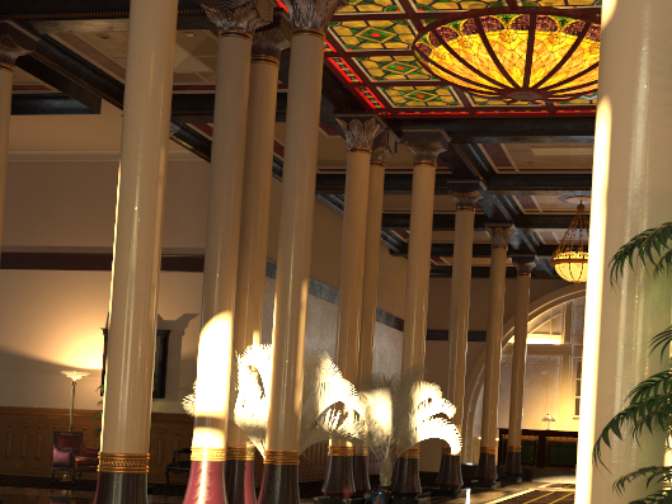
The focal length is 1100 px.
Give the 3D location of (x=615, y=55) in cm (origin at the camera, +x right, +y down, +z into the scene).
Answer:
(90, -63, 360)

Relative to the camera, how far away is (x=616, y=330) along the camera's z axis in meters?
3.42

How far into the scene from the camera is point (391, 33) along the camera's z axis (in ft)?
47.4

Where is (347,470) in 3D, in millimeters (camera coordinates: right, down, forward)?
(207, 3235, 16242)

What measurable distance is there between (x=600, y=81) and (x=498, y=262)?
21.0 meters

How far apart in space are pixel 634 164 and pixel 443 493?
55.8 ft

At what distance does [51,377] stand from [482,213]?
32.4 ft

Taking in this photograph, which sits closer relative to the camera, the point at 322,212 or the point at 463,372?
the point at 463,372

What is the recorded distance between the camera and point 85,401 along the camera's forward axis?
853 inches

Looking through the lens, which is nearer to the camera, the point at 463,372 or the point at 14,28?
the point at 14,28

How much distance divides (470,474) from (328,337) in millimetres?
7203

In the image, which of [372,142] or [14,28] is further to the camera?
[372,142]

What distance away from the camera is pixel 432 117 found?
58.4 ft

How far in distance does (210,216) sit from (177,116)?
19.9 feet

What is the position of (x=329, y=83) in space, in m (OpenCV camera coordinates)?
(-0.09, -2.37, 16.33)

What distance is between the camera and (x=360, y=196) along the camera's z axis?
55.4 ft

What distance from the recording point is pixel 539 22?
13193 mm

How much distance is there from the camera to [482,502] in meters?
18.8

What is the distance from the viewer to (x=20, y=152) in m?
22.9

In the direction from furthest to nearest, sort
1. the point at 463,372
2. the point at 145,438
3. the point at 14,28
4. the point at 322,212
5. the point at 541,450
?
1. the point at 541,450
2. the point at 322,212
3. the point at 463,372
4. the point at 14,28
5. the point at 145,438

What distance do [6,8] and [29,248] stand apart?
891cm

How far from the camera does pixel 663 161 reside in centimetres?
346

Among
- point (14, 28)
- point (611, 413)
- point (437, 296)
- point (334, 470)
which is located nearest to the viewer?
point (611, 413)
